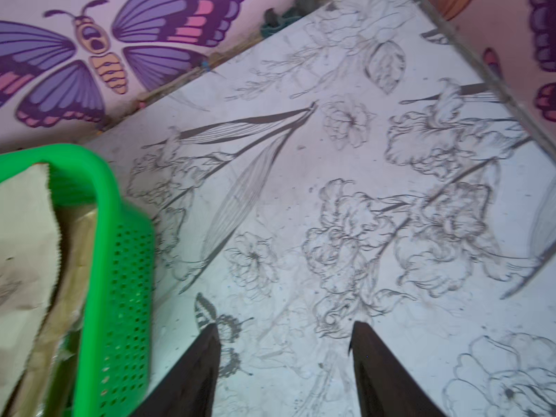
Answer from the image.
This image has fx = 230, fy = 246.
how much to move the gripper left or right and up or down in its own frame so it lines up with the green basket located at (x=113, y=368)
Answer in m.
It's 0.133m left and 0.096m down.

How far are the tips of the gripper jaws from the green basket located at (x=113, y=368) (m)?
About 0.170m straight-line.

